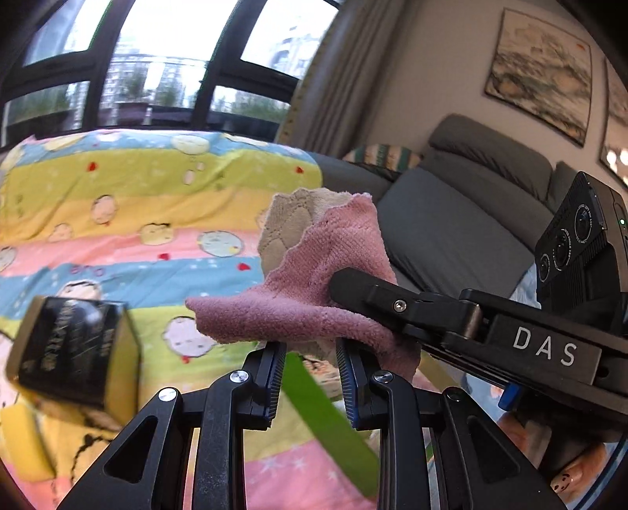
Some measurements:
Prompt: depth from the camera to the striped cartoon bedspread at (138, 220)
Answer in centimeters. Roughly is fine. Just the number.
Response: 43

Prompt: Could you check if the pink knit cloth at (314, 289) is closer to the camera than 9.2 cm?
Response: No

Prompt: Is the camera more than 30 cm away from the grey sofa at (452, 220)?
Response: Yes

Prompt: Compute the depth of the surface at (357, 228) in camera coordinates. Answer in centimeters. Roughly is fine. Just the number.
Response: 13

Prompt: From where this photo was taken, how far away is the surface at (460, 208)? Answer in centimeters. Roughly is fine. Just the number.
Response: 68

